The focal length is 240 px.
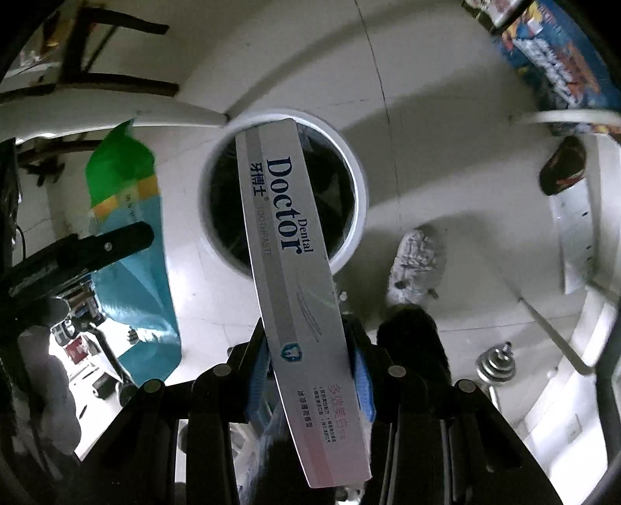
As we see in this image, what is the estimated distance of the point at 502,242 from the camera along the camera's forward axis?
1.460 feet

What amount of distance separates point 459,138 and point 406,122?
125mm

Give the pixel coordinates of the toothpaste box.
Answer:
(295, 280)

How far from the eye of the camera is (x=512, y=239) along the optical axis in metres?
0.432

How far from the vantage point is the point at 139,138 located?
624 millimetres

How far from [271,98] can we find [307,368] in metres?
0.595

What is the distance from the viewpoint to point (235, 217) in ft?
1.270

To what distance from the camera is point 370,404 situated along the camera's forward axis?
68mm

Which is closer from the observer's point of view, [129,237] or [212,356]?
[129,237]

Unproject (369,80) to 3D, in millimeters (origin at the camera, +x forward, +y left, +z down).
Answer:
(406, -134, -408)

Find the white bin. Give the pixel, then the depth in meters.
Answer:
[359,186], 0.259 meters

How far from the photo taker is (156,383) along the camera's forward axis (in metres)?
0.065

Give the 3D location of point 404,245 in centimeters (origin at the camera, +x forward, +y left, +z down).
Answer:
(49.7, -20.7, -4.0)

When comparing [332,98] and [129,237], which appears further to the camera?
[332,98]

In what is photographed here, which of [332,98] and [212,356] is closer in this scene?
[332,98]

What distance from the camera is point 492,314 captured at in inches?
20.19

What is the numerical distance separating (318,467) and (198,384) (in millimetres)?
83

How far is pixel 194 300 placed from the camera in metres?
0.801

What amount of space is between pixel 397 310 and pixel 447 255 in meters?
0.181
